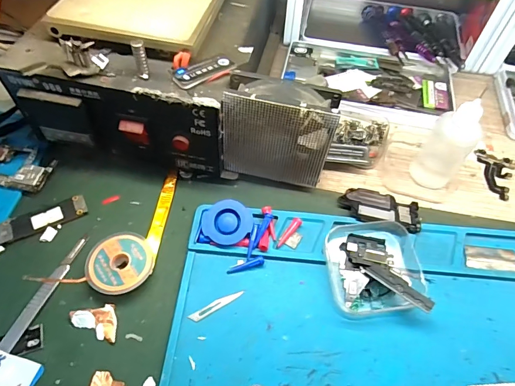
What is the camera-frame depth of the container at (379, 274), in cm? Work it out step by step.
Opposite edges: (327, 270), (422, 270)
Actual span across the line of sight ≈ 6.8 cm
Span in the image = 422 - 327 = 95 px
Focal length ≈ 360 px
Depth = focal length × actual span / span in the image = 360 × 6.8 / 95 = 25.8 cm
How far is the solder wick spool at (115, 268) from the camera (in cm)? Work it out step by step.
Opposite edges: (84, 265), (154, 265)
Actual span across the line of sight ≈ 5.0 cm
Span in the image = 154 - 84 = 70 px
Depth = focal length × actual span / span in the image = 360 × 5.0 / 70 = 25.7 cm
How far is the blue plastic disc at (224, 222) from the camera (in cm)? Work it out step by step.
Opposite edges: (200, 222), (253, 222)
Actual span across the line of sight ≈ 4.0 cm
Span in the image = 253 - 200 = 53 px
Depth = focal length × actual span / span in the image = 360 × 4.0 / 53 = 27.2 cm
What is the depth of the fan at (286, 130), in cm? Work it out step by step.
Opposite edges: (220, 106), (337, 127)
Actual span across the line of sight ≈ 9.1 cm
Span in the image = √((337 - 220)² + (127 - 106)²) = 119 px
Depth = focal length × actual span / span in the image = 360 × 9.1 / 119 = 27.5 cm
